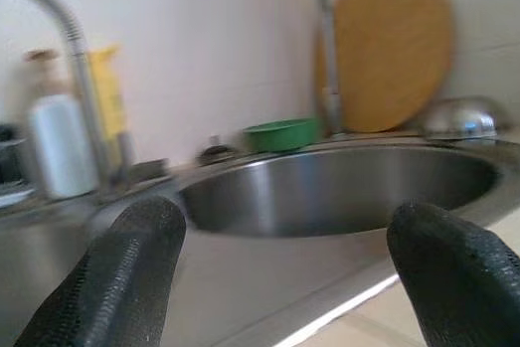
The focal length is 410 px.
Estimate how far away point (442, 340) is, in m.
0.079
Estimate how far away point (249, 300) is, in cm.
21.8
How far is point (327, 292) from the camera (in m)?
0.210
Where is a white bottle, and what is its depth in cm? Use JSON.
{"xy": [61, 138], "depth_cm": 52.2}
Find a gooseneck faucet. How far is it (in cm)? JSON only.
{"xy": [334, 119], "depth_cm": 78.2}
